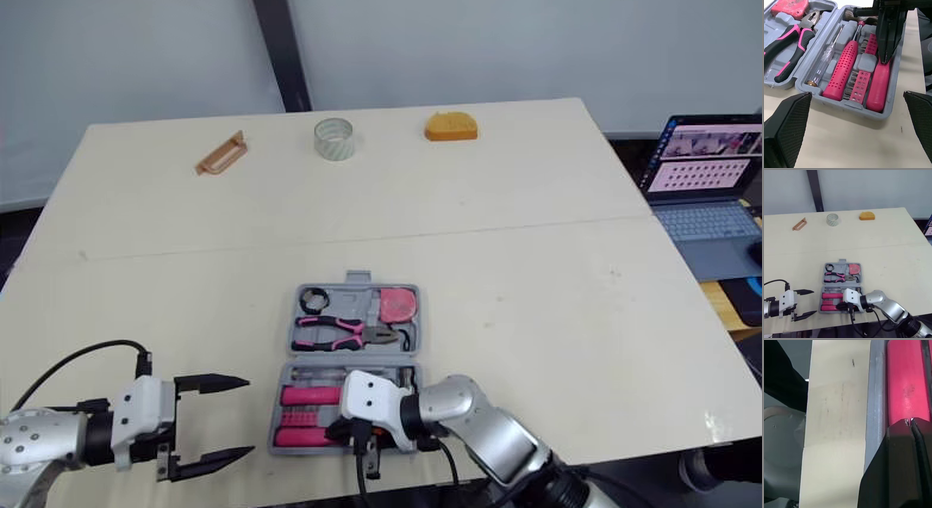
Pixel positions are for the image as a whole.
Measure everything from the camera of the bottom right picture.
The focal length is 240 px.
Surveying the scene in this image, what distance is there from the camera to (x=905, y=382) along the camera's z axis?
0.124 metres

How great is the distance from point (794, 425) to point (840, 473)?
17.2 centimetres

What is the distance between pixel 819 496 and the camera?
146 millimetres

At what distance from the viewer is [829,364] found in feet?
0.622

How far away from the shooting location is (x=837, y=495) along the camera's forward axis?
0.141 metres

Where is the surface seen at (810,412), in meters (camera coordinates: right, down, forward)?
(-0.026, -0.009, 0.176)

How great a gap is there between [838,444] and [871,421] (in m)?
0.040

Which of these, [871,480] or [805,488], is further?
[805,488]

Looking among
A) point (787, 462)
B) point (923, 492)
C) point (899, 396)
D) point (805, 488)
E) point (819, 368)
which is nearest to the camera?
point (923, 492)

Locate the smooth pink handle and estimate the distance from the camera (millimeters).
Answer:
(907,390), 121 millimeters

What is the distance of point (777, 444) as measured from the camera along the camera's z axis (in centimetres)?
28.3

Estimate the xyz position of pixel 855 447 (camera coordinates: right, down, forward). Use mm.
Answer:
(5, 14, 149)

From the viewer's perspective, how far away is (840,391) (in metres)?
0.174

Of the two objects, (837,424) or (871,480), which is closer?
(871,480)

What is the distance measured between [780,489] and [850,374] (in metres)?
0.166

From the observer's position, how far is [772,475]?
0.885 feet

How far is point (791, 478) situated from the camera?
0.280 meters
